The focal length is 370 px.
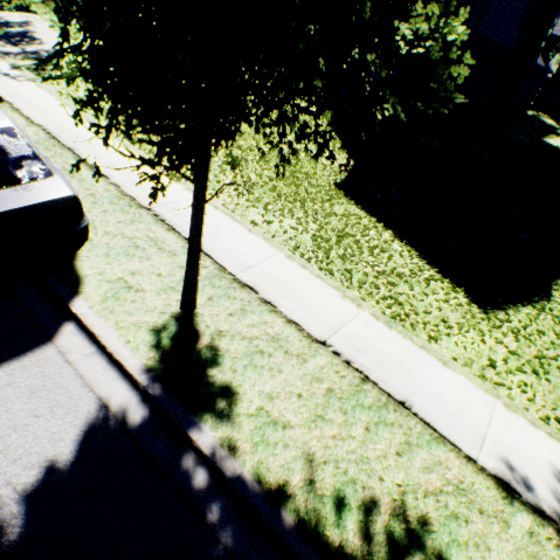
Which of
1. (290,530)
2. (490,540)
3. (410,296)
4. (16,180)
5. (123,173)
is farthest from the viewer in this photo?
(123,173)

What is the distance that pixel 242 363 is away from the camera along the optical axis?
4.62 meters

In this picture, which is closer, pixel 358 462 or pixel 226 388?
pixel 358 462

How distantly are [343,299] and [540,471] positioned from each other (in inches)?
130

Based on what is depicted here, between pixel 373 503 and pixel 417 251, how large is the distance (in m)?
5.43

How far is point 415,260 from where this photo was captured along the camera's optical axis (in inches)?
303

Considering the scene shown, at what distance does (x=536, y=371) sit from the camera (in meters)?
5.79

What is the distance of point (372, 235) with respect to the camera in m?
8.13

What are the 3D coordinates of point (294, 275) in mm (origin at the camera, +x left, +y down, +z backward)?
(-249, -86, -6267)

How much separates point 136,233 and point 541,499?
6.45 metres

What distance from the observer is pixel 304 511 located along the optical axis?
137 inches

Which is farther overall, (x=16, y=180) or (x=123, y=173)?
(x=123, y=173)

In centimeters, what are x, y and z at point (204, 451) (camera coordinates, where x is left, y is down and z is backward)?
(72, 165, -372)

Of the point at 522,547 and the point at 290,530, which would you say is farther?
the point at 522,547

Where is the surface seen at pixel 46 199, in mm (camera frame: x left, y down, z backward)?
(2665, -932, -4410)

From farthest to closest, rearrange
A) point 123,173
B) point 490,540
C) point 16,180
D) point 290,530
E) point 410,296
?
point 123,173 → point 410,296 → point 16,180 → point 490,540 → point 290,530

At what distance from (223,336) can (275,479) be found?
6.04ft

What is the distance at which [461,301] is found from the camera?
6.93 m

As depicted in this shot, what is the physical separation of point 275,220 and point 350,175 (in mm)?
3585

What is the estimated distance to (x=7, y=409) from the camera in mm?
3739

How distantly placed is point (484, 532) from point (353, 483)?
135cm

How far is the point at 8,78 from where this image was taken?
1025 centimetres

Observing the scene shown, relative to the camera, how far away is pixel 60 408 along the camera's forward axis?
3.85m
